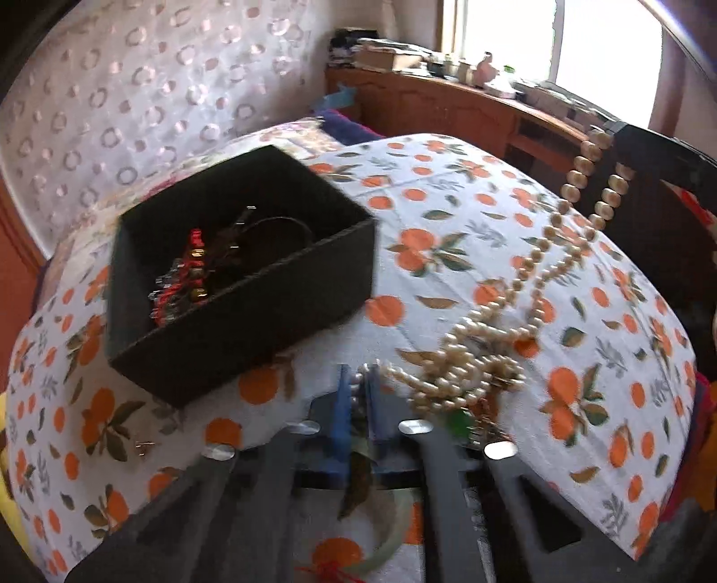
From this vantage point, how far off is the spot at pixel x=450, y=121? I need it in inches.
~43.9 in
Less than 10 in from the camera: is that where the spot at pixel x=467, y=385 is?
Yes
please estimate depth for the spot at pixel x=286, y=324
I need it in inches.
~4.9 in
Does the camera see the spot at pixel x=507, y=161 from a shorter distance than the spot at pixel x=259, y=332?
No
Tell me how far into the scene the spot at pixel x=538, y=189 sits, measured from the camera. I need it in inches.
~10.1 in
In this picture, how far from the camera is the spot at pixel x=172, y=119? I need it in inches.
~46.1 in
